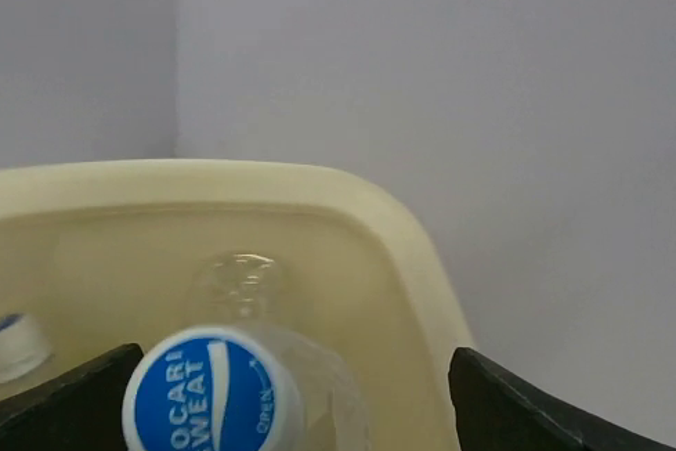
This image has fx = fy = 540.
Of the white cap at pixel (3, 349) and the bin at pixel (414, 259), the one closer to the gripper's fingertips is the bin.
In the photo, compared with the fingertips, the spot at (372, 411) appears lower.
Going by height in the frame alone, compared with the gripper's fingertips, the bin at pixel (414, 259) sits higher.
